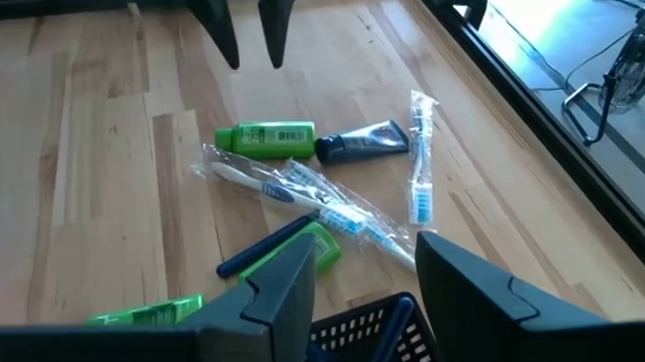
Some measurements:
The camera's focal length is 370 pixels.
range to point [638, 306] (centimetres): 29.0
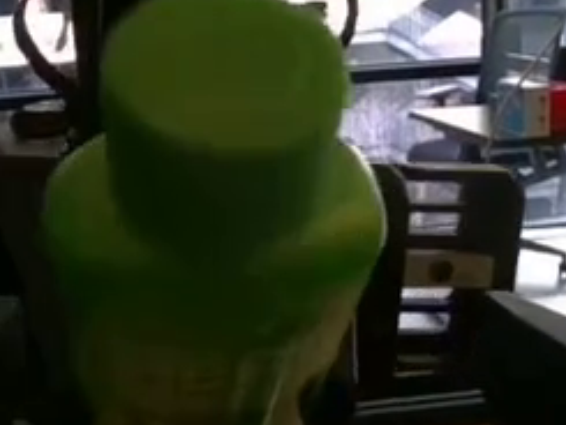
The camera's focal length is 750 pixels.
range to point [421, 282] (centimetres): 20.9
